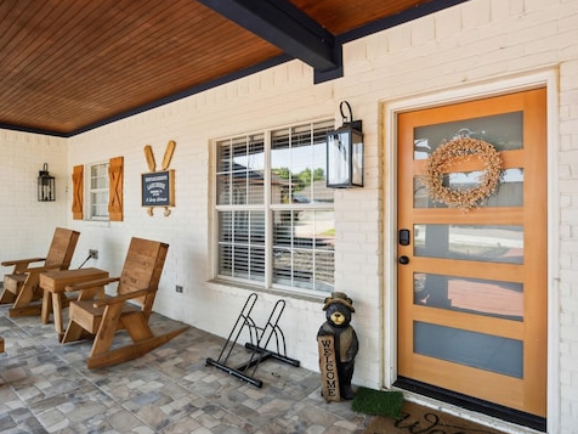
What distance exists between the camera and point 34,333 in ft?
12.9

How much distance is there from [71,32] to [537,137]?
3514 millimetres

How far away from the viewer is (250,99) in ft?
12.5

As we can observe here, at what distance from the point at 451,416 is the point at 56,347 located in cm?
355

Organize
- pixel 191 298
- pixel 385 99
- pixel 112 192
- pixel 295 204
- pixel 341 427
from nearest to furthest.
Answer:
pixel 341 427 → pixel 385 99 → pixel 295 204 → pixel 191 298 → pixel 112 192

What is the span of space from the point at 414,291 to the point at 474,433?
0.96 m

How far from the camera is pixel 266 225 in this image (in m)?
3.82

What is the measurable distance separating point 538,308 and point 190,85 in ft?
12.7

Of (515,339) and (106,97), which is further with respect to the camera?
(106,97)

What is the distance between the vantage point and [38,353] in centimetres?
344

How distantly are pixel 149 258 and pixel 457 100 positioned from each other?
3050 mm

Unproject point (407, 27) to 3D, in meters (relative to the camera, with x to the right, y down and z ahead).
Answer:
(0.85, -1.37, 2.84)

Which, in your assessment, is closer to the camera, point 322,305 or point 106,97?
point 322,305

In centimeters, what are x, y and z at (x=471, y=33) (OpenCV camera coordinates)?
(120, -121, 262)

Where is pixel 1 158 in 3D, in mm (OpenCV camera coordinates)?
(-4789, -972, 5934)

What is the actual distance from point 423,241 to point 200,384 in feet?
6.81

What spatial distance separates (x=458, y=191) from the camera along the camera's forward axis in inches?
110

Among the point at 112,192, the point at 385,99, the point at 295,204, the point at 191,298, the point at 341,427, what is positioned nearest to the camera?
the point at 341,427

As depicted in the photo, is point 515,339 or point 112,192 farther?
point 112,192

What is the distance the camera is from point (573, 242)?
7.64ft

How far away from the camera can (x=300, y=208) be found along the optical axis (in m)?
3.58

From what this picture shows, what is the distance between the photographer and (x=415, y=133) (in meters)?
2.99

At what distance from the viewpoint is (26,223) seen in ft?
20.5
